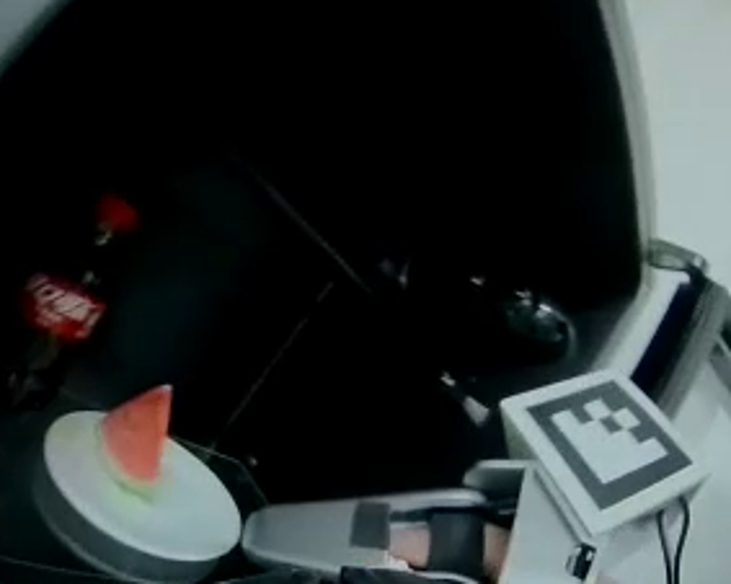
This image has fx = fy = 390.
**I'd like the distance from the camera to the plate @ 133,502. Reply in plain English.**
From the lens, the plate @ 133,502 is about 0.194 m away.

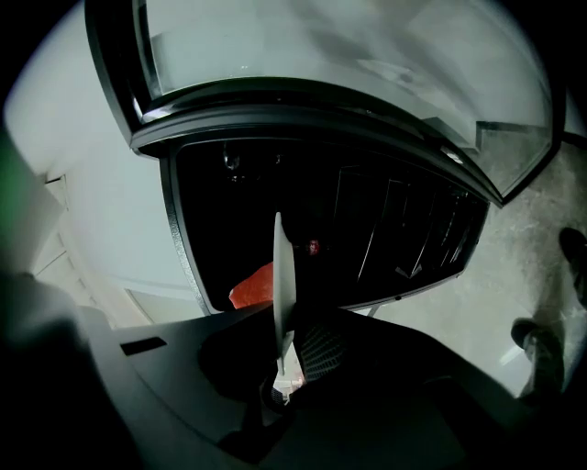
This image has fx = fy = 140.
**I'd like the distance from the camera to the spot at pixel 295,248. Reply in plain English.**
From the lens, the spot at pixel 295,248 is about 0.437 m away.

